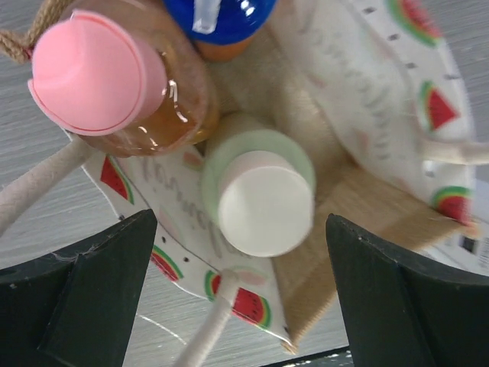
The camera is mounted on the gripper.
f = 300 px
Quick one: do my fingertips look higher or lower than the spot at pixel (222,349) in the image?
In the image, the fingertips appear higher than the spot at pixel (222,349).

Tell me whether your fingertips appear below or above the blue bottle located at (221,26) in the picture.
The fingertips appear below the blue bottle located at (221,26) in the picture.

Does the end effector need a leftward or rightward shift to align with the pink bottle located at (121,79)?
Left, I think.

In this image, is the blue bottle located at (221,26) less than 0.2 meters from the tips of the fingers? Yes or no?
Yes.

